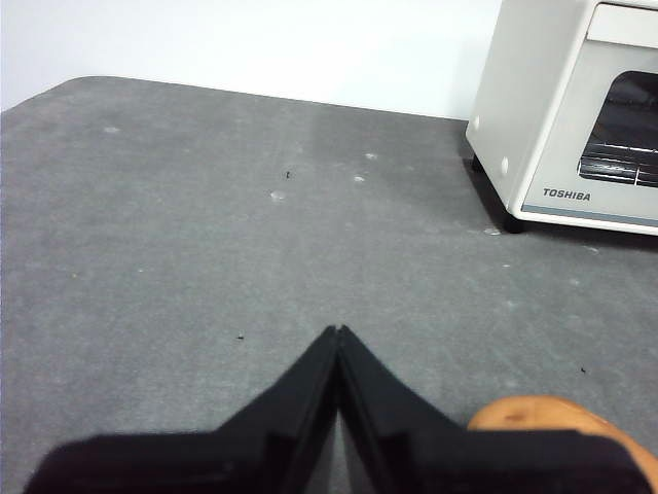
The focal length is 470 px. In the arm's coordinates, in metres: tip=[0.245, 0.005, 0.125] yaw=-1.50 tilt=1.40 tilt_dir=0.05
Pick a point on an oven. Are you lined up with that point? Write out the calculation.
Oven: at (545, 114)
Spot straight below the gripper: below the image
Offset right in the image: about 0.163 m
Offset up in the image: about 0.279 m
Image right, in the arm's axes = (cos(yaw), sin(yaw)) = (cos(-1.50), sin(-1.50)) = (0.071, -0.997)
Image up, in the arm's axes = (-sin(yaw), cos(yaw)) = (0.997, 0.071)
Move = offset right * image right + offset up * image up = 0.163 * (0.071, -0.997) + 0.279 * (0.997, 0.071) = (0.290, -0.143) m
New position = tip + move = (0.245, 0.005) + (0.290, -0.143) = (0.535, -0.138) m
Distance to move = sqrt(0.290^2 + (-0.143)^2) = 0.323 m
Lined up (within 0.02 m)? 0.323 >= 0.02, so no
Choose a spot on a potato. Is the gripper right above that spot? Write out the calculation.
Potato: at (555, 417)
Spot straight below the gripper: below the image
Offset right in the image: about 0.103 m
Offset up in the image: about 0.046 m
Image right, in the arm's axes = (cos(yaw), sin(yaw)) = (cos(-1.50), sin(-1.50)) = (0.071, -0.997)
Image up, in the arm's axes = (-sin(yaw), cos(yaw)) = (0.997, 0.071)
Move = offset right * image right + offset up * image up = 0.103 * (0.071, -0.997) + 0.046 * (0.997, 0.071) = (0.053, -0.099) m
New position = tip + move = (0.245, 0.005) + (0.053, -0.099) = (0.298, -0.094) m
Distance to move = sqrt(0.053^2 + (-0.099)^2) = 0.112 m
Lined up (within 0.02 m)? 0.112 >= 0.02, so no
